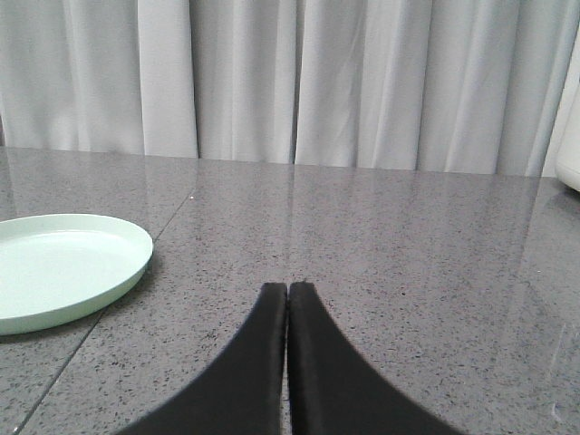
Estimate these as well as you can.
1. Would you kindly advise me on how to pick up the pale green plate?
Grip it gently by its rim and keep it level as you lift it.
2. Does the spot at (431, 98) appear closer to the camera than the plate at (63, 266) in this picture?
Nope.
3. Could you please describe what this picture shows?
The picture shows a speckled grey surface with a pale green plate partly in view on the left, part of a white object at the right edge, a pale pleated backdrop behind, and a dark gripper at the bottom.
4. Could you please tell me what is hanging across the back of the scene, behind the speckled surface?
It looks like a pale, pleated curtain.
5. Using depth, how far is the plate at (63, 266) from the spot at (22, 43) in cm? Answer in a sentence.
It's about 57.9 cm.
